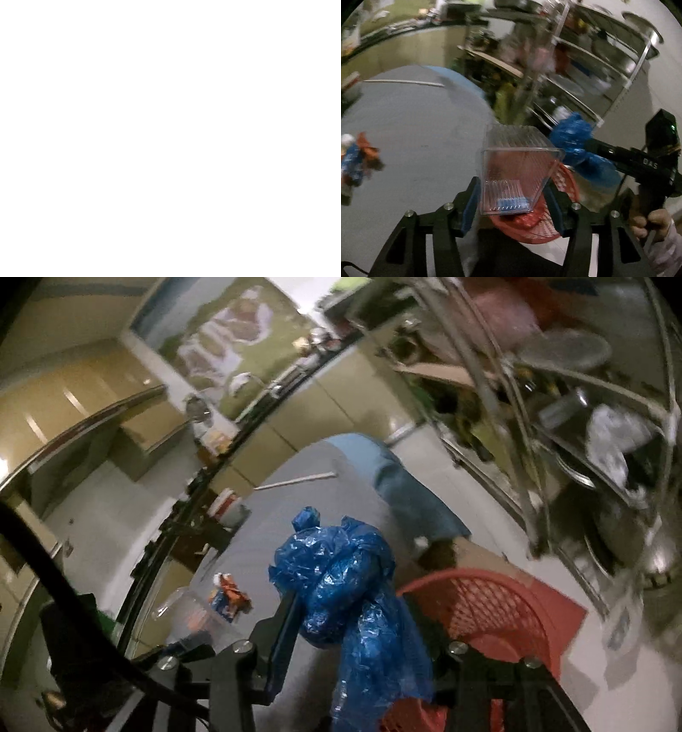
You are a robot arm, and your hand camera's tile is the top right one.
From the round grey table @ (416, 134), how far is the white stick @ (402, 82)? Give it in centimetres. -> 32.2 centimeters
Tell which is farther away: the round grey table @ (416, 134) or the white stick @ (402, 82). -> the white stick
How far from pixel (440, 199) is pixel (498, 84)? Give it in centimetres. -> 81.3 centimeters
